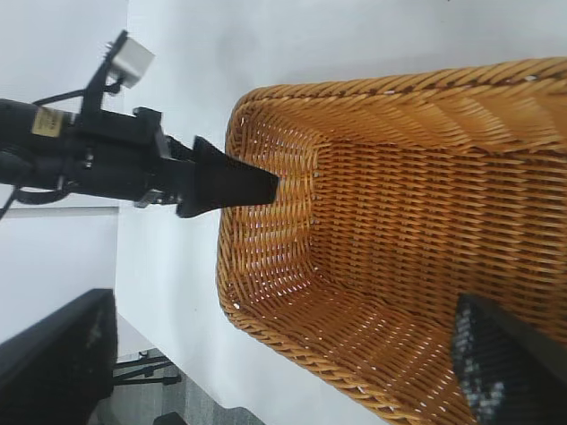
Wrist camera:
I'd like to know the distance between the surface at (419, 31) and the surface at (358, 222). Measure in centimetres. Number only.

15.1

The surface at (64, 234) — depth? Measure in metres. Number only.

0.789

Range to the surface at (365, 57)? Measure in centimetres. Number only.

37.6

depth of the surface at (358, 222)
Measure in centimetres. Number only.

37.1

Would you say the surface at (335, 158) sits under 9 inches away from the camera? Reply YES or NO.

NO

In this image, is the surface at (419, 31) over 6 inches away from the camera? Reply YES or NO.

YES

